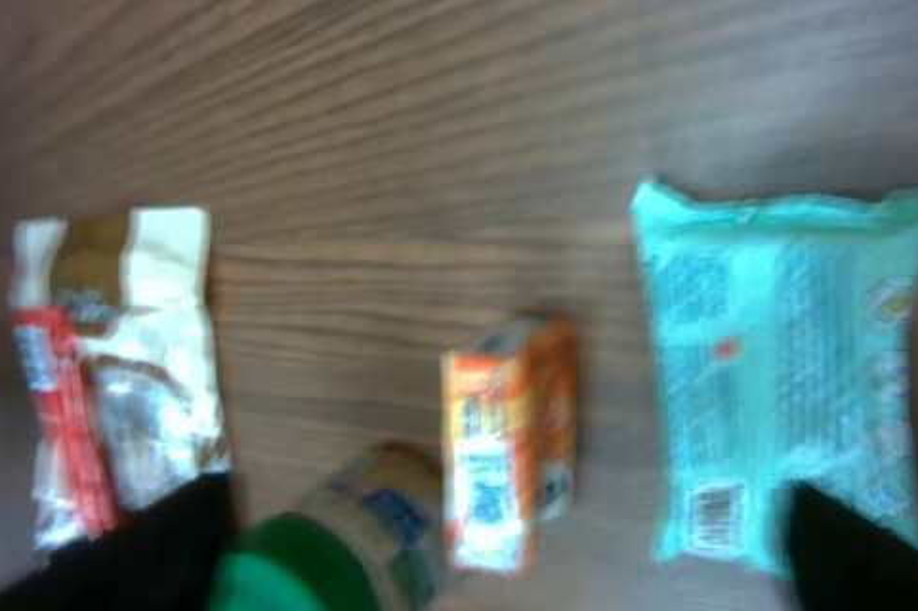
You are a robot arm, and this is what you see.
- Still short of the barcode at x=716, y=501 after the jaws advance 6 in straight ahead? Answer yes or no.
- no
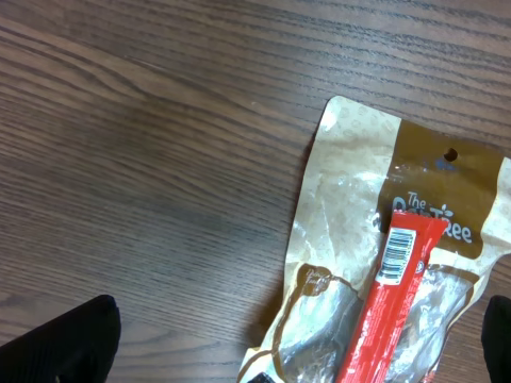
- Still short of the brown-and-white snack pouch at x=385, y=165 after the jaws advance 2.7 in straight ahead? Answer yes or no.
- yes
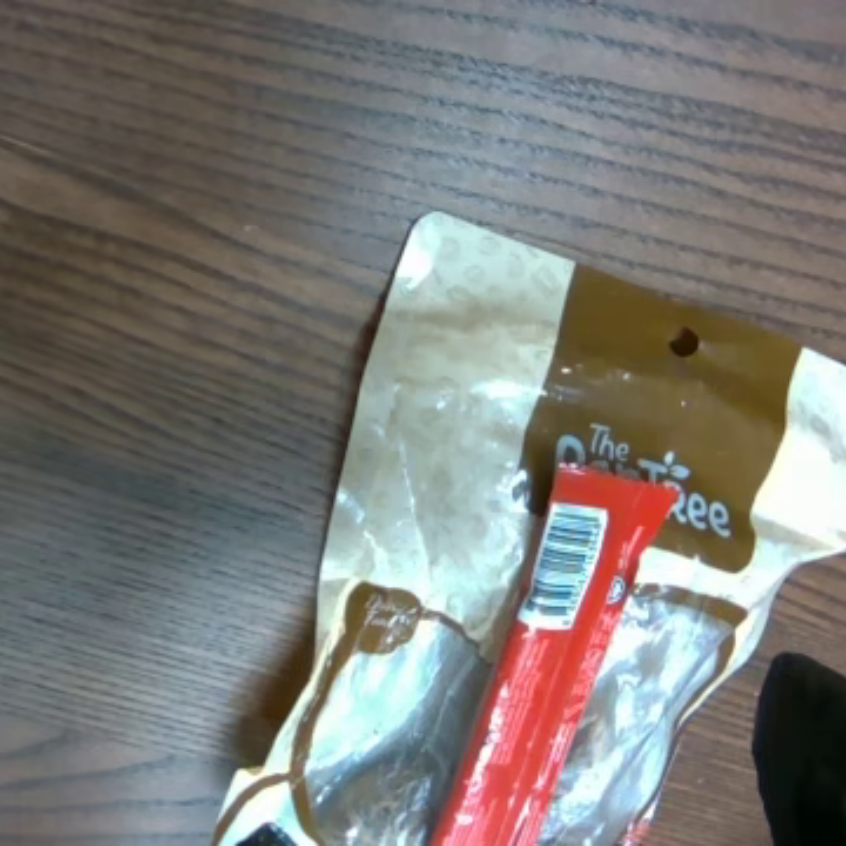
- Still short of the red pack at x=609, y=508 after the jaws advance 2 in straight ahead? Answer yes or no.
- yes
